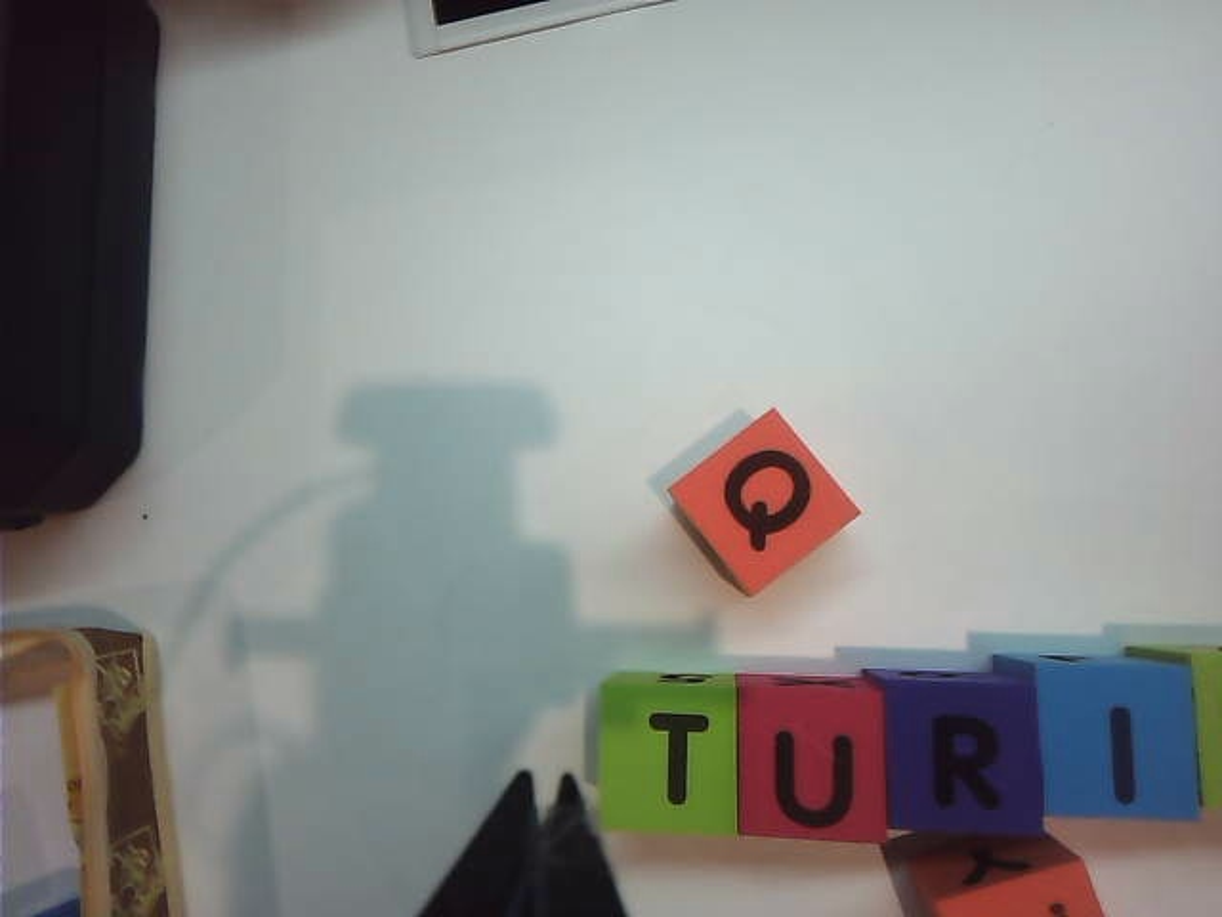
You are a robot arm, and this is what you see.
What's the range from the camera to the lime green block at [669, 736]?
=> approx. 30.8cm
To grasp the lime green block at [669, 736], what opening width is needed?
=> approx. 4.7cm
